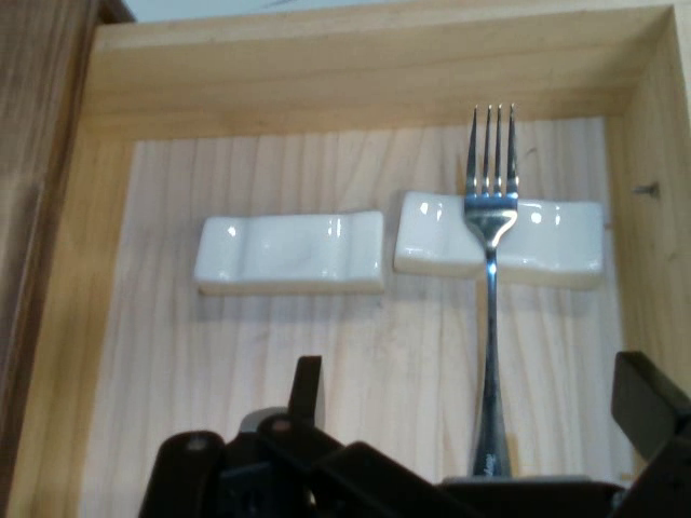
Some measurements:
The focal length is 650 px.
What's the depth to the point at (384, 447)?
I'd say 34 centimetres.
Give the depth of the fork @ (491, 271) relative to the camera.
About 34 centimetres from the camera.
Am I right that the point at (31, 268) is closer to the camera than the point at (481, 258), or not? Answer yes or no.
Yes.
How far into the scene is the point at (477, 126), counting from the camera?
38 centimetres, roughly.
